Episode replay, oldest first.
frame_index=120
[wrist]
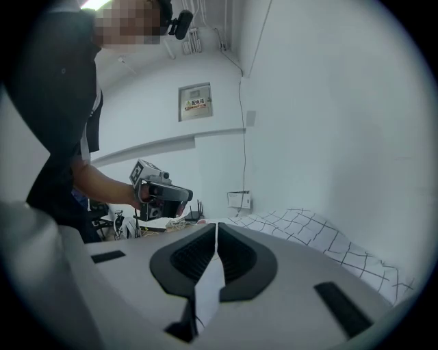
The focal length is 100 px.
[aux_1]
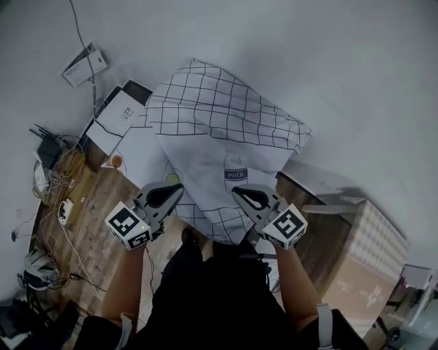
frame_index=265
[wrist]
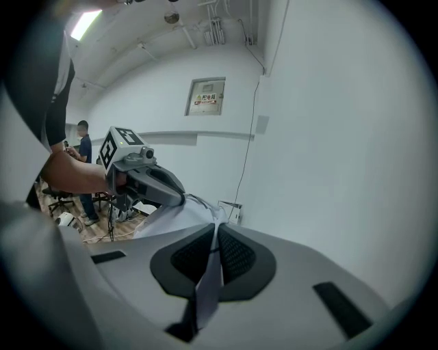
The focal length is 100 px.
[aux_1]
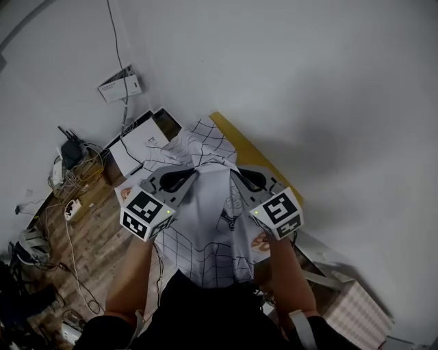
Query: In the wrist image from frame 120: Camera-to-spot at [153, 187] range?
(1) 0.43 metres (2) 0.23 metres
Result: (2) 0.23 metres
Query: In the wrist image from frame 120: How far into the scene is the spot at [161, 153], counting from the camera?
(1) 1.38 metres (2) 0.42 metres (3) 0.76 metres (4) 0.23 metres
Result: (1) 1.38 metres
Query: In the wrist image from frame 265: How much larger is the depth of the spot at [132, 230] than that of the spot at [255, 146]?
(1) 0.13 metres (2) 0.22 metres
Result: (2) 0.22 metres
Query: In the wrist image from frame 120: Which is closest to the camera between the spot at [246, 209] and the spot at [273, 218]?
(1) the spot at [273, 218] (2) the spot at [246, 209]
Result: (1) the spot at [273, 218]
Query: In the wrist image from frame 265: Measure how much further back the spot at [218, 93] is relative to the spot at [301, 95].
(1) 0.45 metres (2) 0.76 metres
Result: (2) 0.76 metres
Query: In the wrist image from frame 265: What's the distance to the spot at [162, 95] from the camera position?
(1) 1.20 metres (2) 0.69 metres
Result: (1) 1.20 metres
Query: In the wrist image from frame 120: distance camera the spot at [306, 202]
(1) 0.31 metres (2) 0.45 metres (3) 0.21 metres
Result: (2) 0.45 metres
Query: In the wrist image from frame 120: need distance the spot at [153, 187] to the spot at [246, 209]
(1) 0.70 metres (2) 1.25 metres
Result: (2) 1.25 metres
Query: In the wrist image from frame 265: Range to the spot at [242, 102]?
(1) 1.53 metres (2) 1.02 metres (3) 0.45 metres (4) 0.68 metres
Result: (2) 1.02 metres
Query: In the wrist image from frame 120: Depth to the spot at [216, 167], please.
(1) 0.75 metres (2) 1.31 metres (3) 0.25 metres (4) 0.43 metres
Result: (2) 1.31 metres
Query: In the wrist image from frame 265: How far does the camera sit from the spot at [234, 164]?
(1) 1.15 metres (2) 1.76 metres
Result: (1) 1.15 metres
